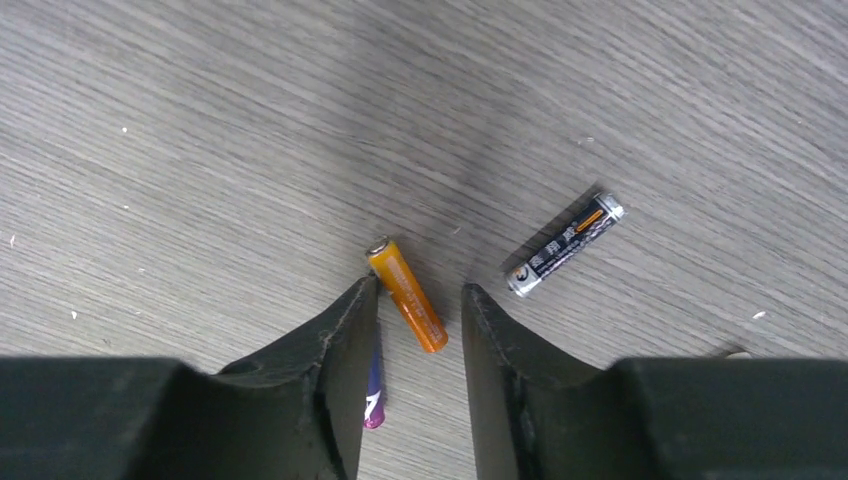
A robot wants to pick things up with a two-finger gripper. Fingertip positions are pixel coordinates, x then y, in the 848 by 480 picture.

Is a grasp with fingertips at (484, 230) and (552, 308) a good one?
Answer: Yes

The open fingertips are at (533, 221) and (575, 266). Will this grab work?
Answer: Yes

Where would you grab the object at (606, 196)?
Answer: [[529, 208], [587, 270]]

